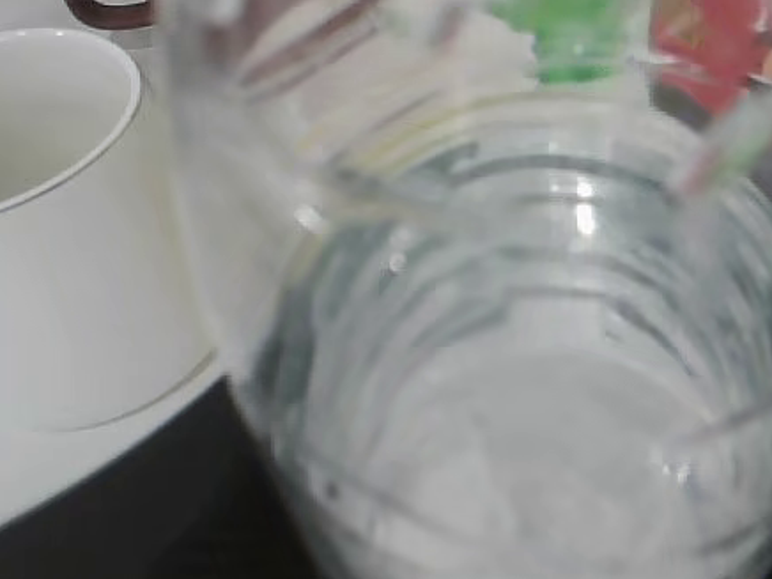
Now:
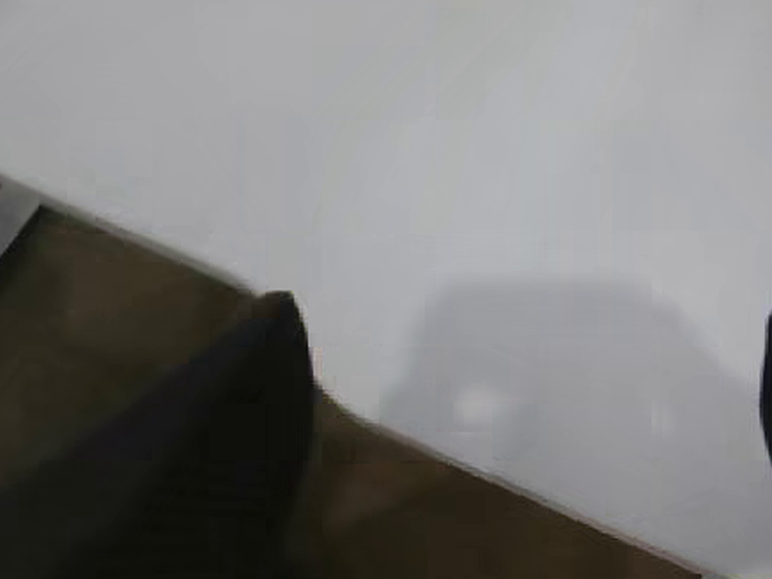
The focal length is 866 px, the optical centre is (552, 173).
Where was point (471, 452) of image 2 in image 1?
out of view
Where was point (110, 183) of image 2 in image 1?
out of view
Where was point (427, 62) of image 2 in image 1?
out of view
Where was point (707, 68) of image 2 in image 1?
out of view
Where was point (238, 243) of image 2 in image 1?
out of view
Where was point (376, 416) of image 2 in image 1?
out of view
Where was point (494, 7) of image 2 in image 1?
out of view
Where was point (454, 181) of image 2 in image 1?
out of view
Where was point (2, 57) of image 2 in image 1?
out of view
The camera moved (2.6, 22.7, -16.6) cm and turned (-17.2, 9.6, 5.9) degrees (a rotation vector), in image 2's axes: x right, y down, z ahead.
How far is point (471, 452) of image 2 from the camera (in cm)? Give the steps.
In image 1: out of view, so can't triangulate
Depth by eye ≈ 25.4 cm
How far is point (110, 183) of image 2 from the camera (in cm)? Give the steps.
In image 1: out of view, so can't triangulate
Depth by eye ≈ 29.0 cm
